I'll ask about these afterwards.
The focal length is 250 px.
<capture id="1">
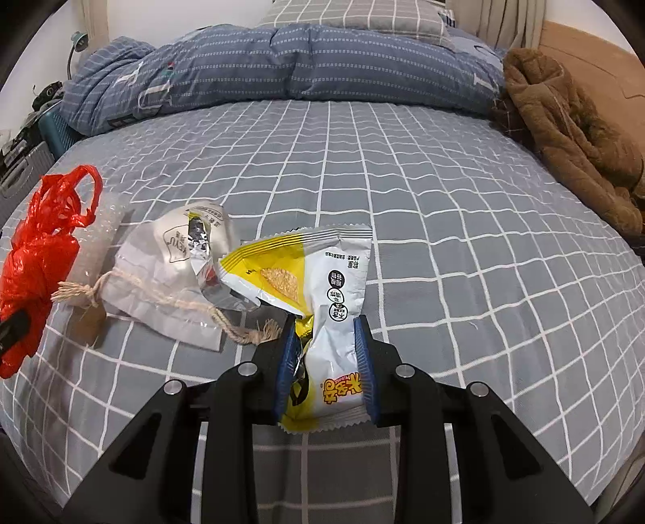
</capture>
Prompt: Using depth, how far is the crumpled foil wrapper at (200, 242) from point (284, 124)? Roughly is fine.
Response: 0.40 m

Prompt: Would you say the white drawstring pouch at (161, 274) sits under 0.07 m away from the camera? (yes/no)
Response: no

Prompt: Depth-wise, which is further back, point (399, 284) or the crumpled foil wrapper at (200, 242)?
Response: point (399, 284)

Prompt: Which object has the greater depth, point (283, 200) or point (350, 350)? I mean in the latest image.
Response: point (283, 200)

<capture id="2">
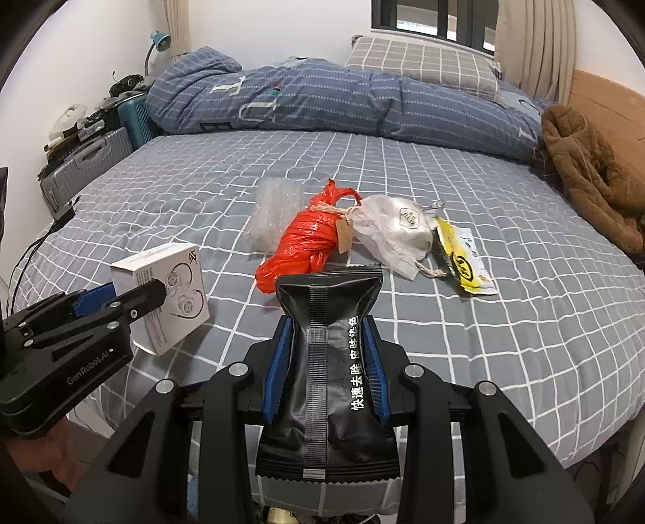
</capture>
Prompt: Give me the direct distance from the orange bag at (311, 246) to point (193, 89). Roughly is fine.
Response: 1.01 m

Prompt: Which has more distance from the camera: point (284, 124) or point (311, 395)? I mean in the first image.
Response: point (284, 124)

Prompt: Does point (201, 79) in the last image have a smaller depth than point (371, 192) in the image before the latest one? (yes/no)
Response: no

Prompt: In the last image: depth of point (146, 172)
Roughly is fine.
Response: 0.54 m

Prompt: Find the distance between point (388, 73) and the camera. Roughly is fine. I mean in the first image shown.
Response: 0.46 m

